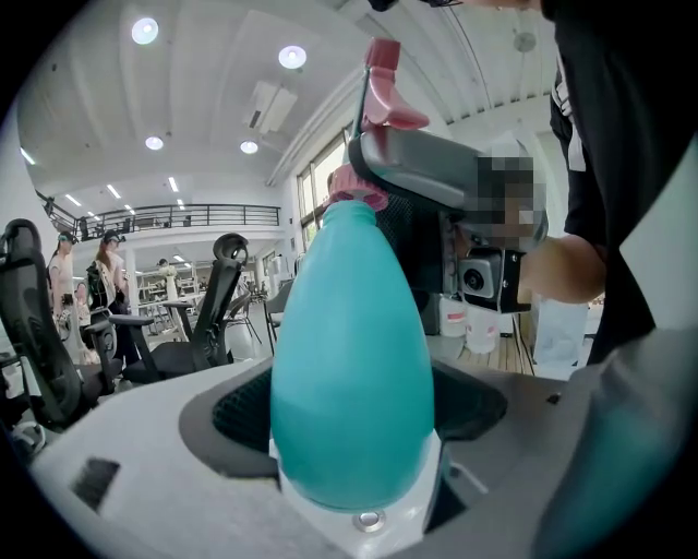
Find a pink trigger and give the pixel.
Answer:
[383,90]

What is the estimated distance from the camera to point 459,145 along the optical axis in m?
0.061
